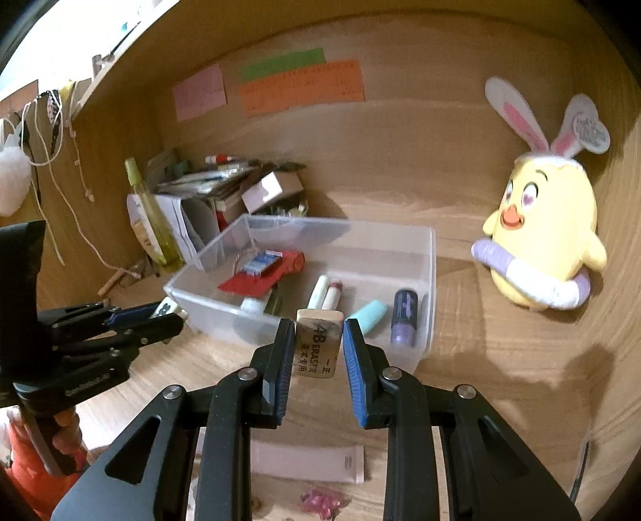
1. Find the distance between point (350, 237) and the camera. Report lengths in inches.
Approximately 11.7 inches.
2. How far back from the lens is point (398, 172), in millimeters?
Approximately 328 millimeters.
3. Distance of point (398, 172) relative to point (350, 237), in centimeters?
Approximately 13.2 centimeters.
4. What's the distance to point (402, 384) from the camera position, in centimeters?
Approximately 6.8 centimeters.
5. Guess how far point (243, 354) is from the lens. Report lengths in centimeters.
Approximately 24.6 centimeters.
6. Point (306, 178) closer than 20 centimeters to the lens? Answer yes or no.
No.
